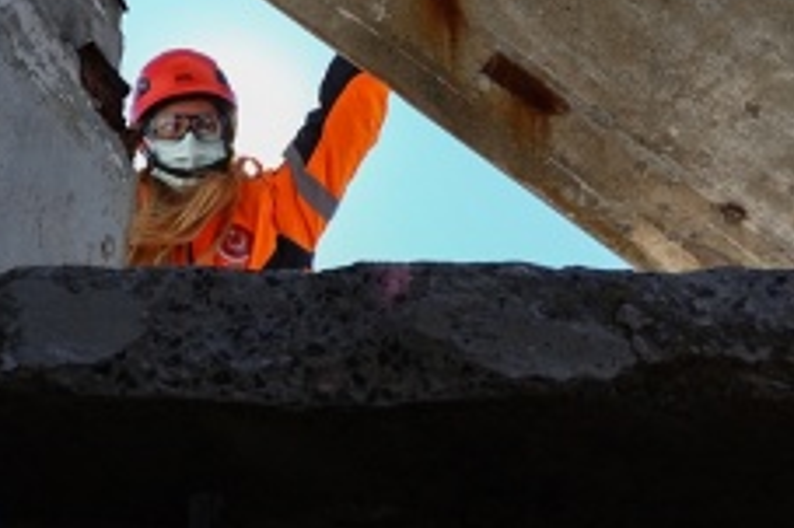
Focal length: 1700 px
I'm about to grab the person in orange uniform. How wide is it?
47 centimeters

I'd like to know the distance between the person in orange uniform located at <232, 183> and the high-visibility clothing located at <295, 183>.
15 centimeters

